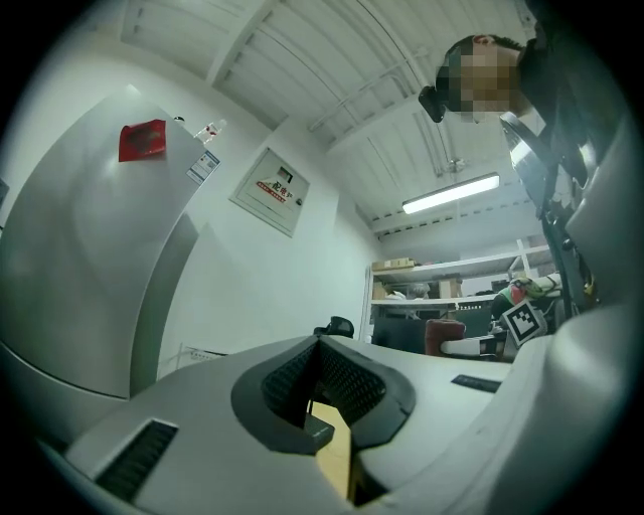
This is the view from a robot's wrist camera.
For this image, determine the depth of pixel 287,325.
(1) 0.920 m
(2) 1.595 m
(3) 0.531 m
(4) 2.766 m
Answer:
1
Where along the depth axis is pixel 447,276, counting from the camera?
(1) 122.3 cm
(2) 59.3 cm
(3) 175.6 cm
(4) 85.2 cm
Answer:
3
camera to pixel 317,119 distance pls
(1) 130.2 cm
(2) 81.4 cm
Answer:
1
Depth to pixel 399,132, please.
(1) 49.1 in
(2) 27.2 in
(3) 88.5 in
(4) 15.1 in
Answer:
1
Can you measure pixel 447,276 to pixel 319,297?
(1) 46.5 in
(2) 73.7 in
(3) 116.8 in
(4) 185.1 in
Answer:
2
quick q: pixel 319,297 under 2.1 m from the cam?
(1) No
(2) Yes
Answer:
2
